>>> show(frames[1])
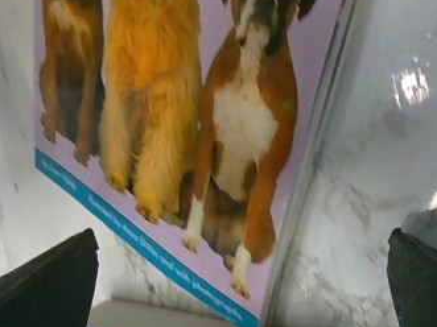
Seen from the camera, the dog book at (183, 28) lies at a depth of 17.1 centimetres.
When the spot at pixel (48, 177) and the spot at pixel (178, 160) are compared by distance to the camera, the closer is the spot at pixel (178, 160).
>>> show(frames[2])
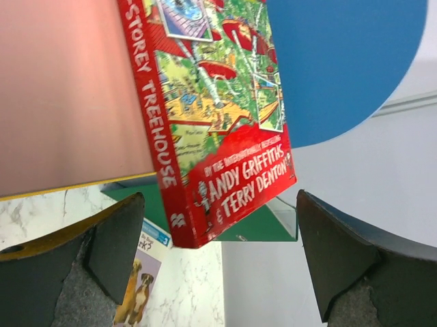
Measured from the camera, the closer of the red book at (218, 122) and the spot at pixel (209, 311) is the red book at (218, 122).
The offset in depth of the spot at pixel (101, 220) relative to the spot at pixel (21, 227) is -31.5 centimetres.
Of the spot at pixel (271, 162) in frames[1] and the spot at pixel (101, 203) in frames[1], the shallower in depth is the spot at pixel (271, 162) in frames[1].
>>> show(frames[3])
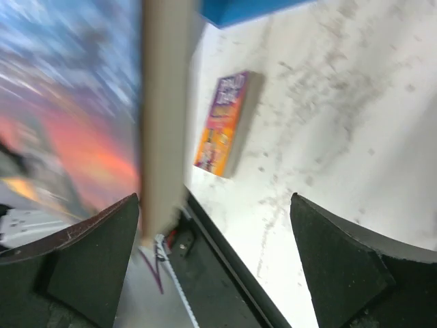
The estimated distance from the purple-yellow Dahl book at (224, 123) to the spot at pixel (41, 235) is 39.1 centimetres.
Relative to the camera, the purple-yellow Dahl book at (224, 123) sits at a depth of 51.1 centimetres.
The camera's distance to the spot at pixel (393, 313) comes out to 6.6 centimetres.
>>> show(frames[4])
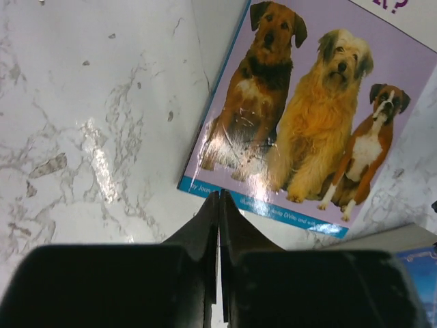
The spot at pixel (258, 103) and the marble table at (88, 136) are 11.6 centimetres apart.
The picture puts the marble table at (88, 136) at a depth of 17.5 centimetres.
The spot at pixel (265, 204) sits 20.8 centimetres from the camera.
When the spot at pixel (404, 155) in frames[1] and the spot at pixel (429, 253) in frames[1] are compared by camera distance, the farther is the spot at pixel (404, 155) in frames[1].
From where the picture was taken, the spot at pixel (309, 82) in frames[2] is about 22.5 centimetres away.
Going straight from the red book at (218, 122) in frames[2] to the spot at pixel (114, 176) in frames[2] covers 6.1 centimetres.
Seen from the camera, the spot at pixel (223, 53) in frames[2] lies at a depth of 14.9 centimetres.
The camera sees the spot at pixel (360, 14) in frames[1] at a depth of 14.0 centimetres.
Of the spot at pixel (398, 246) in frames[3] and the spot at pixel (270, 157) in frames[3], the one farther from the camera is the spot at pixel (270, 157) in frames[3].
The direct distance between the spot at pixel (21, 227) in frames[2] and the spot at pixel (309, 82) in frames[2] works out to 46.5 centimetres.
